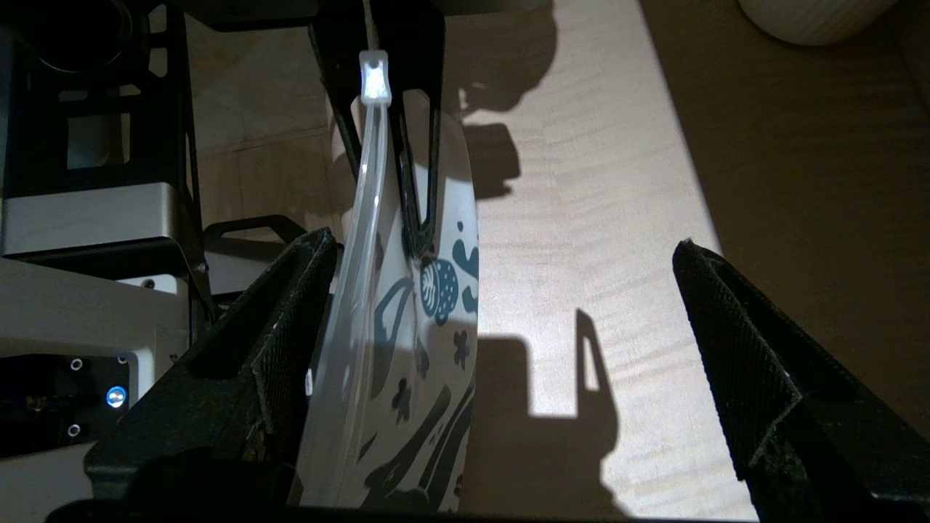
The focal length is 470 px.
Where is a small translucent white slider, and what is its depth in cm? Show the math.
Pixel: (373, 59)
Opposite edges: (373, 50), (376, 104)
Span in pixels = √((376 − 373)² + (104 − 50)²) = 54 px
Real span ≈ 1.3 cm
Depth = focal length × real span / span in pixels = 470 × 1.3 / 54 = 11.3 cm
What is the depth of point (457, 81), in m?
0.293
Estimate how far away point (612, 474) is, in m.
0.239
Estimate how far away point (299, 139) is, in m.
1.174
